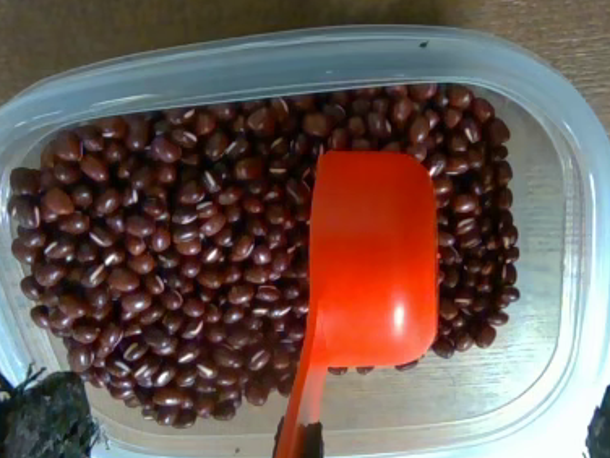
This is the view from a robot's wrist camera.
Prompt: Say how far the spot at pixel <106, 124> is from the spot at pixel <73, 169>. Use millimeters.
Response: 14 millimeters

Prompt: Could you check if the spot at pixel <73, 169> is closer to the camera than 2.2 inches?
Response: Nope

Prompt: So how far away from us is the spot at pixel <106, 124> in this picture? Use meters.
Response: 0.137 meters

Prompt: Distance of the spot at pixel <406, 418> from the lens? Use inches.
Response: 9.2 inches

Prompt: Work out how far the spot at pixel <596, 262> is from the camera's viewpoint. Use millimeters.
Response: 119 millimeters

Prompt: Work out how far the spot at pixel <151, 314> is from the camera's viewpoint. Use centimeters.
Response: 15.3 centimeters

